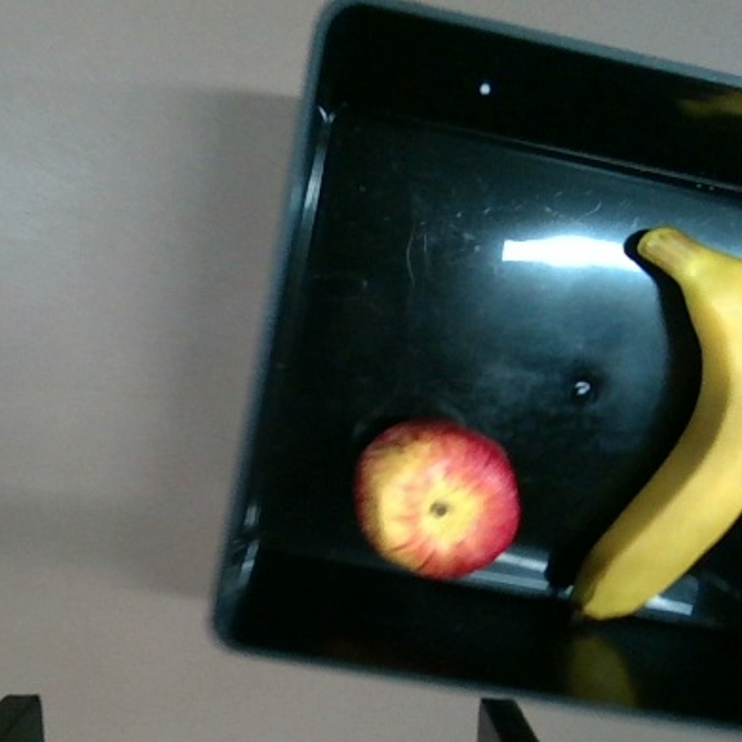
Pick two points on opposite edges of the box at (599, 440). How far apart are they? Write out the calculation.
True span ≈ 24.6 cm
Edges: (557, 700), (662, 66)
Span in the image = √((662 - 557)² + (700 - 66)²) = 643 px
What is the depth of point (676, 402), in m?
0.38
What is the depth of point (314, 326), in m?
0.36
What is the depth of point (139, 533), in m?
0.39
